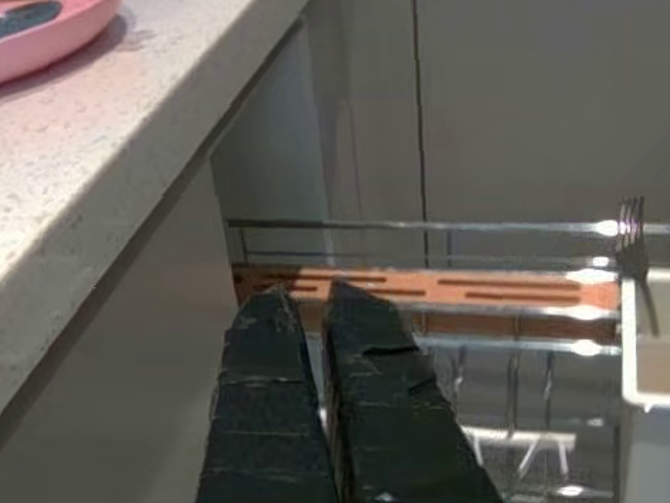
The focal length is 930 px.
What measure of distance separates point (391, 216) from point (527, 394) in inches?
11.17

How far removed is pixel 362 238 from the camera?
0.915m

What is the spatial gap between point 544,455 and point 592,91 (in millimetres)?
329

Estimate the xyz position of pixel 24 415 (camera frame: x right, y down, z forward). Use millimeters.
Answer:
(-122, 64, 347)

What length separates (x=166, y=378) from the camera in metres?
0.488

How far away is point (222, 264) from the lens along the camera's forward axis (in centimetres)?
57.2

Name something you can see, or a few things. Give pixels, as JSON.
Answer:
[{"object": "rack", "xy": [456, 238]}]

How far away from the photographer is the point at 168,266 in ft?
1.607

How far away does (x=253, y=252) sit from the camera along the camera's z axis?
904 millimetres

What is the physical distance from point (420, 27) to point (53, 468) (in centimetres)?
60.8

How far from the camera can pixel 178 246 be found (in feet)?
1.654

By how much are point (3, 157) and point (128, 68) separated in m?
0.102

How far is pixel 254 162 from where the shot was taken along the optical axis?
86.9cm

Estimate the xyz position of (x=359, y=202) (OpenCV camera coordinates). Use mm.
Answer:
(19, -47, 948)

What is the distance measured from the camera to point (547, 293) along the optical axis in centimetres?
73.2
